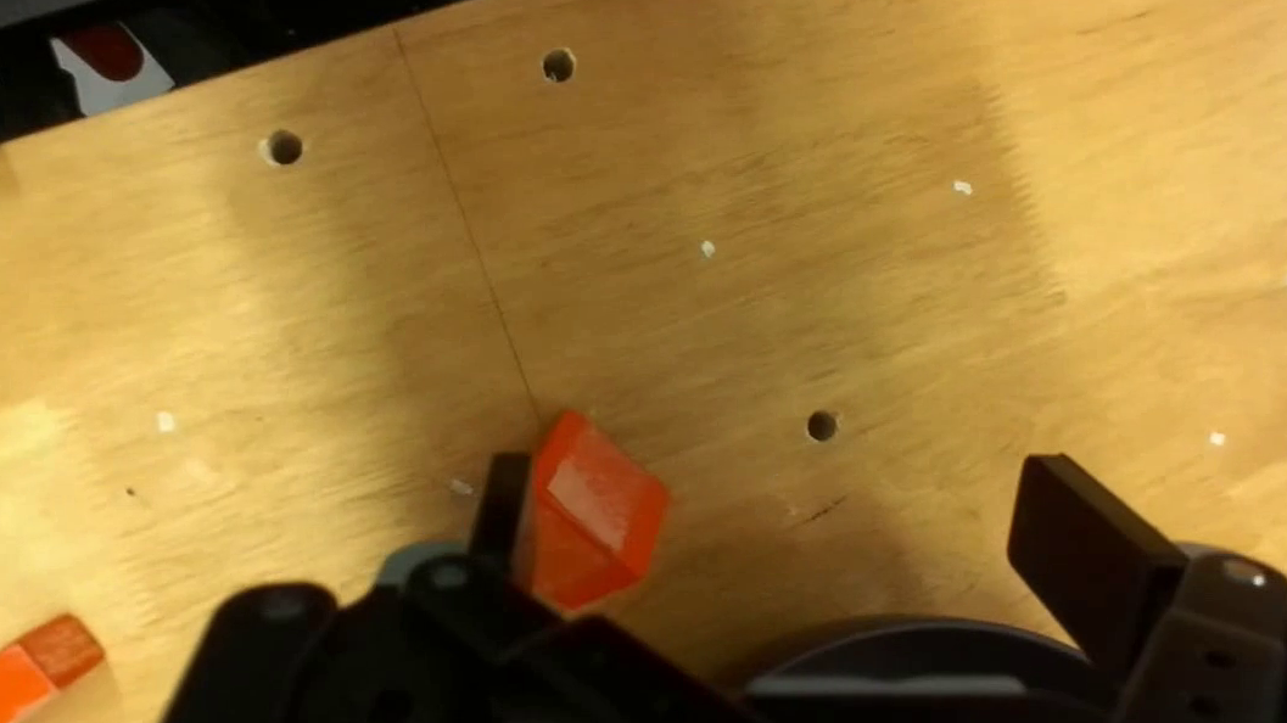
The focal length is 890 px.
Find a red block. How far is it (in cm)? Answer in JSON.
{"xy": [600, 503], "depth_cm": 23.4}
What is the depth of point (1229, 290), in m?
0.290
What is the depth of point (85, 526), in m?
0.244
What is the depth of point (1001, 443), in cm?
28.1
